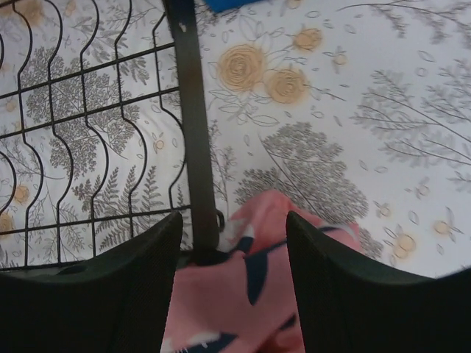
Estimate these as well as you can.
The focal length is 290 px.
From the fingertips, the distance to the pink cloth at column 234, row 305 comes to 4.5 cm.
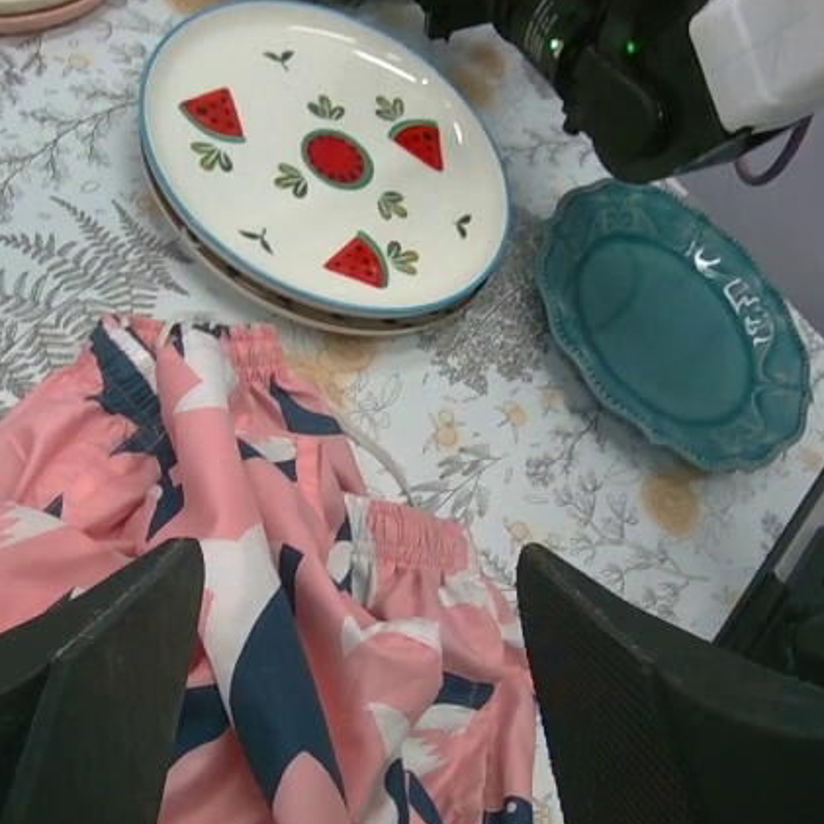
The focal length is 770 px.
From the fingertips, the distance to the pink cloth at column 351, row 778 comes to 10.1 cm.
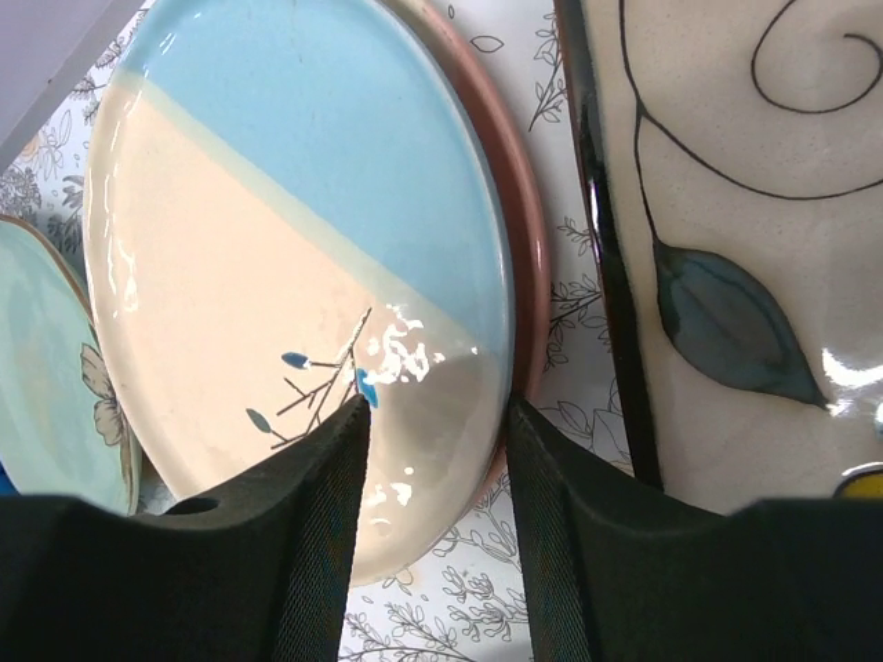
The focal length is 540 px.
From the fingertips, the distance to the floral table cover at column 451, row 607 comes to 9.8 cm.
